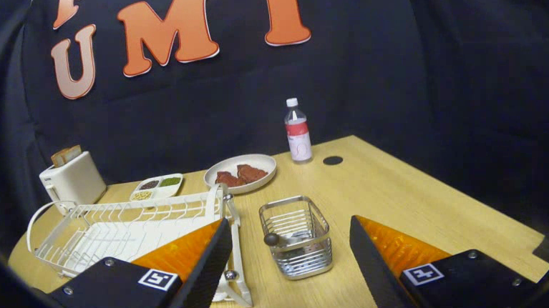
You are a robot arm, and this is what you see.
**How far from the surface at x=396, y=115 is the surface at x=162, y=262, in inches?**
34.0

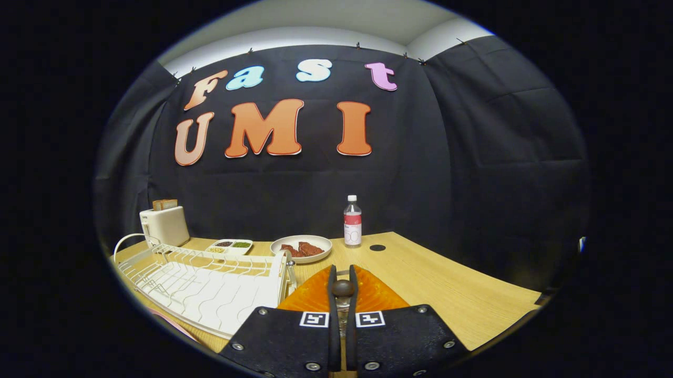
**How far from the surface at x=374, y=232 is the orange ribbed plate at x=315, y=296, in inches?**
26.3

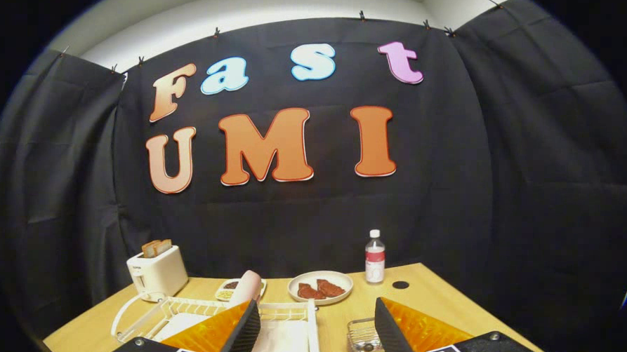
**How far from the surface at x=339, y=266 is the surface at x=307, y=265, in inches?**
4.6

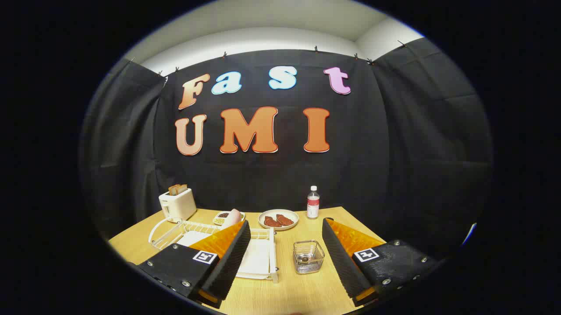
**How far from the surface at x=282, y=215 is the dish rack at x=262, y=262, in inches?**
14.4

